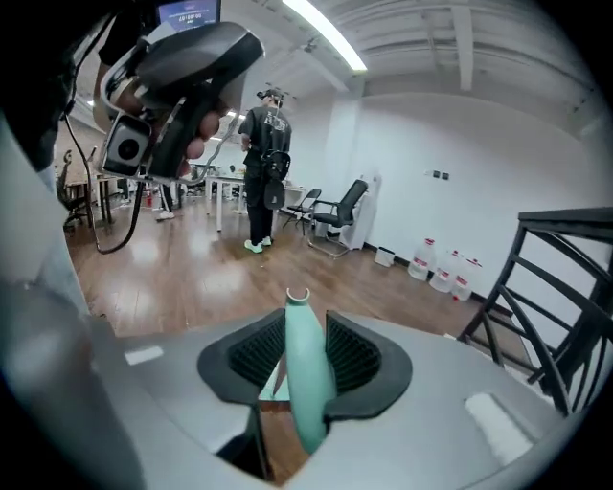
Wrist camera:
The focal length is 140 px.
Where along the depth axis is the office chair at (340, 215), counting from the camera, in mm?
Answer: 1649 mm
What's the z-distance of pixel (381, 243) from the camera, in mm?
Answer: 2145 mm
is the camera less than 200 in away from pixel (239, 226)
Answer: yes
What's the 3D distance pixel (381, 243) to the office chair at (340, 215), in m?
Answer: 0.987 m
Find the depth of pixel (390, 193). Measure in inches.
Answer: 75.5 in
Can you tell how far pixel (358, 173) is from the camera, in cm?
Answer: 221.0 cm
